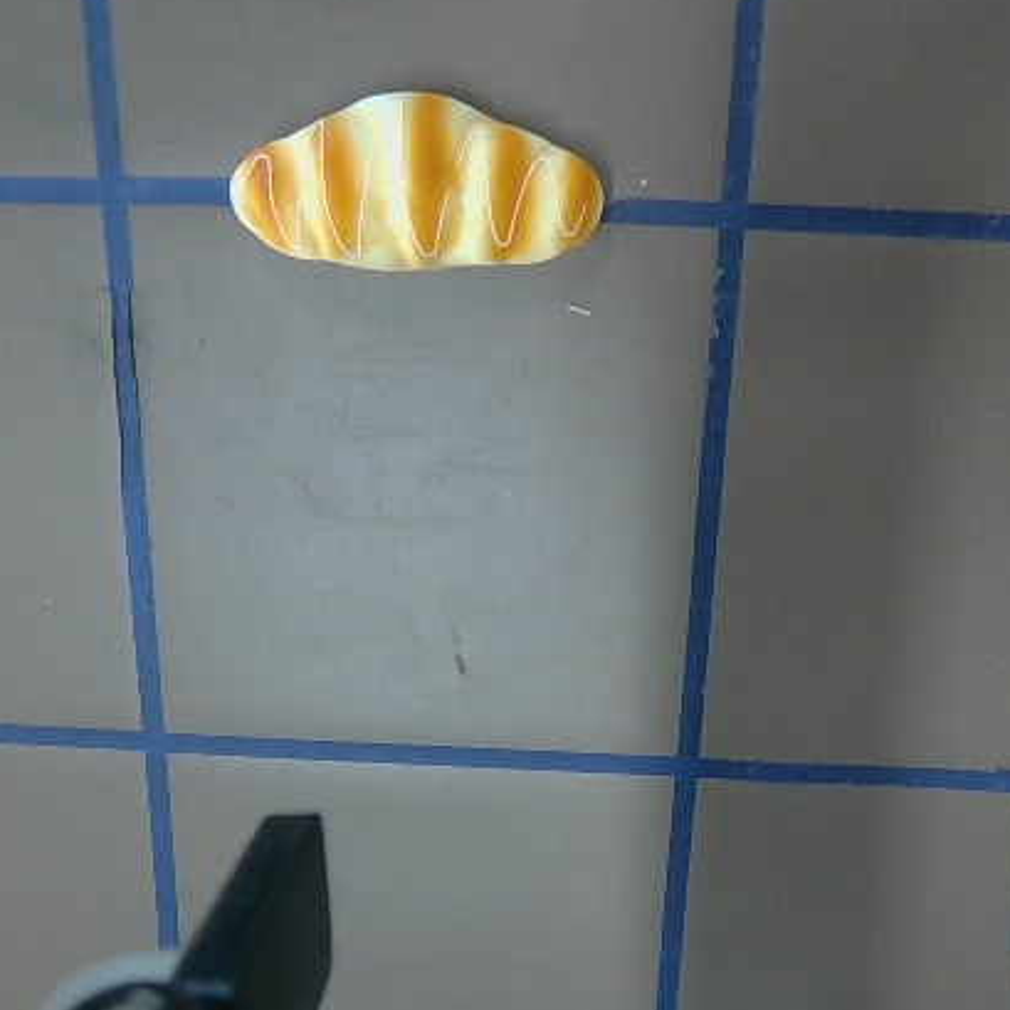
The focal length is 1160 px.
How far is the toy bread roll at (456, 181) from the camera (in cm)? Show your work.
Physical size ≈ 13.2 cm
Edges: (230, 181), (598, 181)
Size in pixels = 598 − 230 = 368 px
Distance from the camera = focal length × physical size / size in pixels = 1160 × 13.2 / 368 = 41.6 cm
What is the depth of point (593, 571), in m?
0.48
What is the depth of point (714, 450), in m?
0.47
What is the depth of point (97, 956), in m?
0.55
